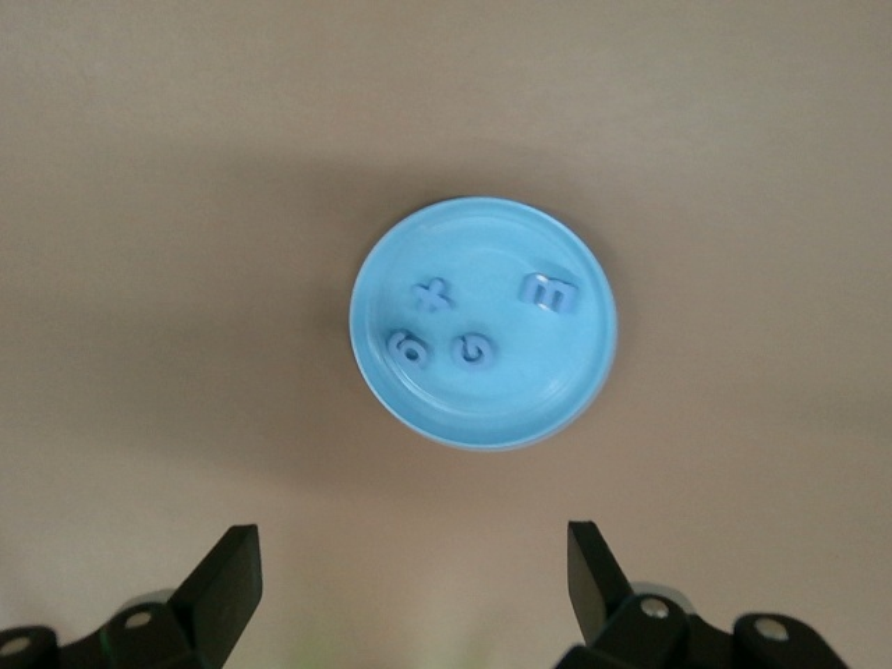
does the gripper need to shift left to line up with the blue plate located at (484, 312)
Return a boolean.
false
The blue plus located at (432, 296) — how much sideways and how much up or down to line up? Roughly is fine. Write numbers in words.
right by zero centimetres; up by six centimetres
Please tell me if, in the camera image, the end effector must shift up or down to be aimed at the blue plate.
up
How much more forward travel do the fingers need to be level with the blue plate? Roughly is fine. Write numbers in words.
twenty-six centimetres
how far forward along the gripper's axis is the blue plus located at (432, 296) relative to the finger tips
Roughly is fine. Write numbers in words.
twenty-six centimetres
